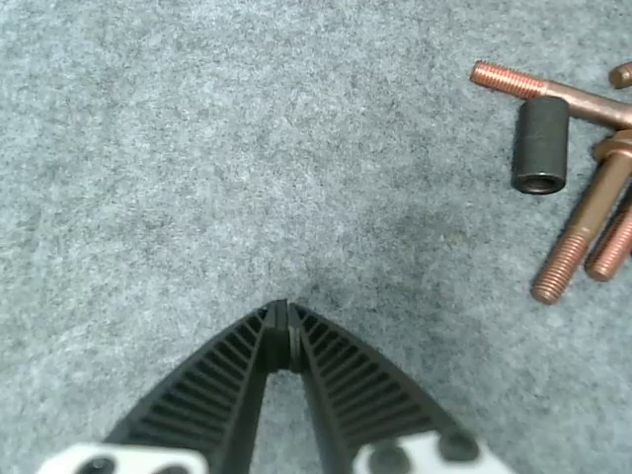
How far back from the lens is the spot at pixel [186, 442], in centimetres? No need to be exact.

8 cm from the camera.

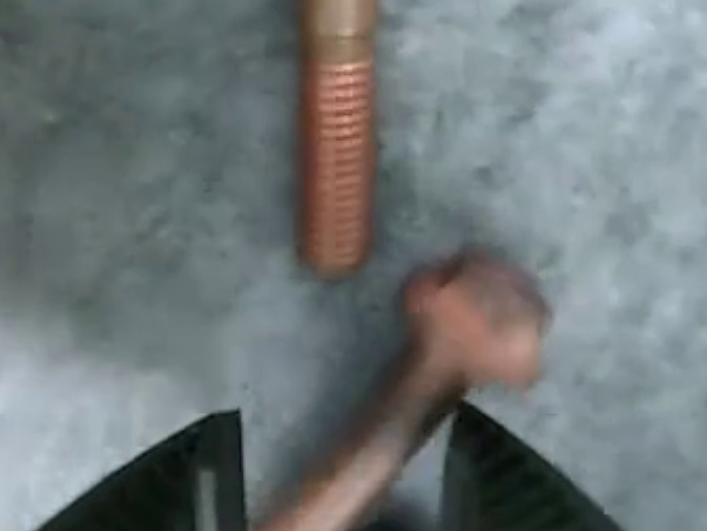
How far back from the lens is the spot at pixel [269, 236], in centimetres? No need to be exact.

14 cm from the camera.

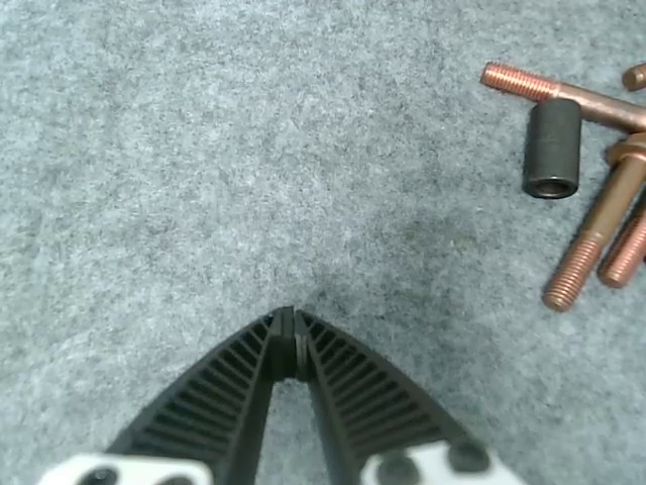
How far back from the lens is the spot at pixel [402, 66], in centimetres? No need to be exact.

17 cm from the camera.

